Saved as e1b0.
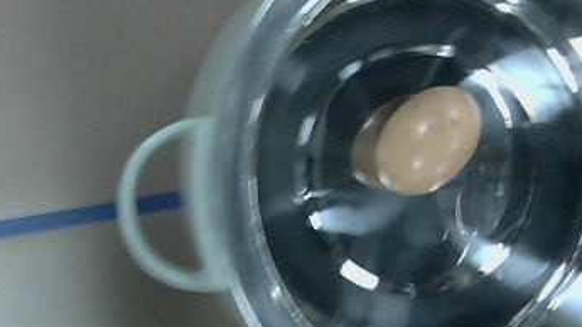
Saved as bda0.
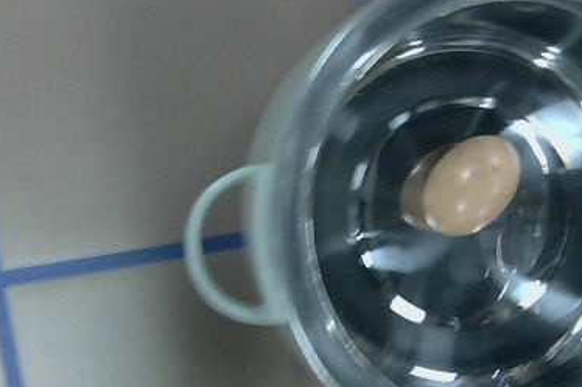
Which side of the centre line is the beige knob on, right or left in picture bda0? right
